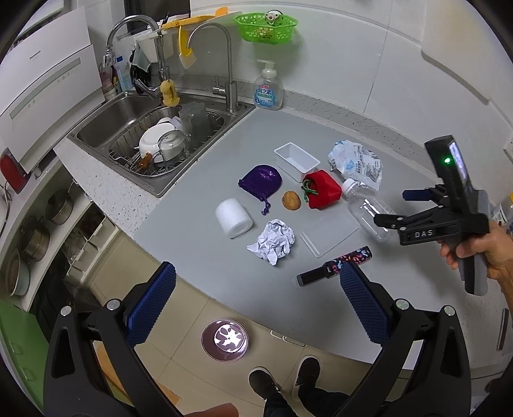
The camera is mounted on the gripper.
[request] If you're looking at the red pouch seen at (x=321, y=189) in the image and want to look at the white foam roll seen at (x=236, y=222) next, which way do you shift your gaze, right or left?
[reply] Left
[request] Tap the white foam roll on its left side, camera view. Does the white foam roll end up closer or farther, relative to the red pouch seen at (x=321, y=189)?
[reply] Closer
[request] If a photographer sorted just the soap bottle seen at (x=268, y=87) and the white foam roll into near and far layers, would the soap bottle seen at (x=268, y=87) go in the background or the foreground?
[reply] The background
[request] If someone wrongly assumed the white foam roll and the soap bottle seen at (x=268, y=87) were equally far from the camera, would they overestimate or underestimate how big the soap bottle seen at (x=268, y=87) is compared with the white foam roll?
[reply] Underestimate
